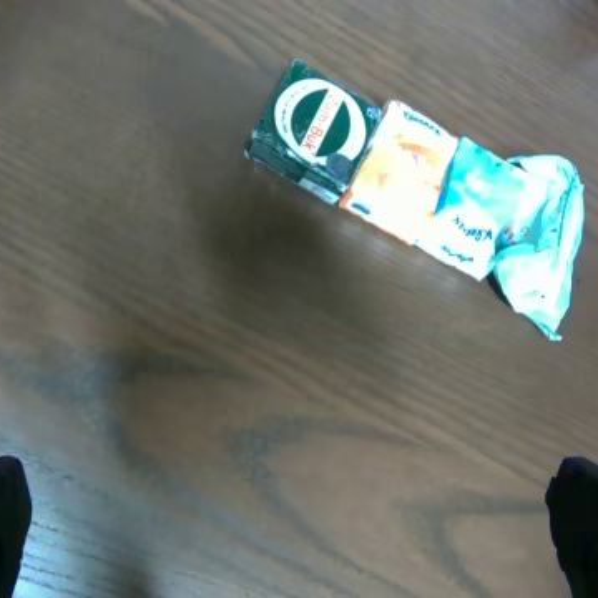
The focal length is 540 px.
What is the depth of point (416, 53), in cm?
37.4
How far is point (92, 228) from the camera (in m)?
0.281
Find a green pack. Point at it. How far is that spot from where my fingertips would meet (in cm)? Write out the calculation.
Where the fingertips would meet: pixel (279, 490), depth: about 9.5 cm
Green pack: pixel (311, 133), depth: about 30.5 cm
Forward = object depth - fingertip depth = 30.5 - 9.5 = 21.0 cm
Right of the fingertips: about 1.6 cm
Down from the fingertips: about -12.8 cm
Distance = sqrt(forward^2 + right^2 + down^2) = sqrt(21.0^2 + 1.6^2 + (-12.8)^2) = 24.6 cm
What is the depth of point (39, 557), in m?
0.239
